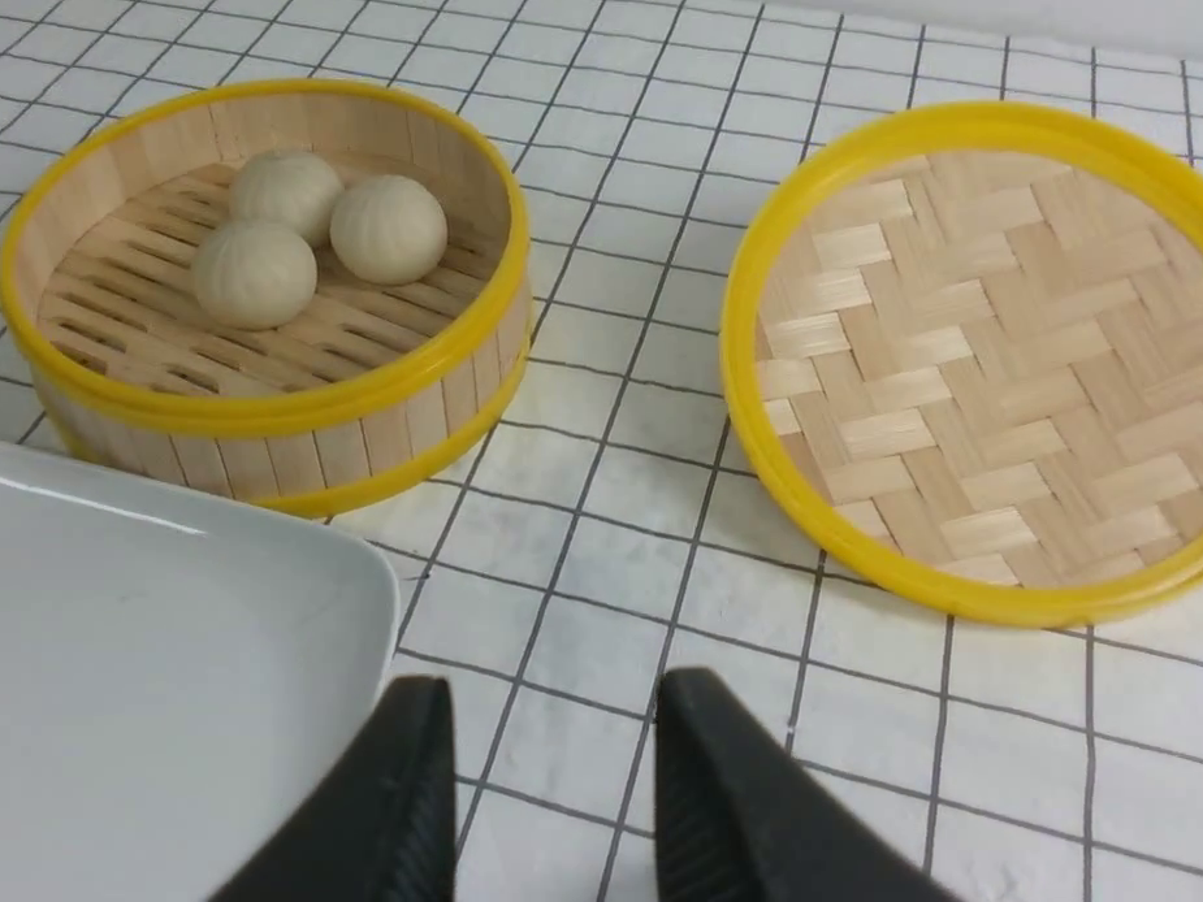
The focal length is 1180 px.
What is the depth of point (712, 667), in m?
0.42
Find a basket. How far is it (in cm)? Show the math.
Position in the image: (302, 416)
Edges: (2, 309), (529, 289)
Size in pixels = √((529 − 2)² + (309 − 289)²) = 527 px
Actual size ≈ 21.1 cm
Depth = focal length × actual size ÷ size in pixels = 1180 × 21.1 ÷ 527 = 47.2 cm
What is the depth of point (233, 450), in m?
0.44
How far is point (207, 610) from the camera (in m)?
0.44
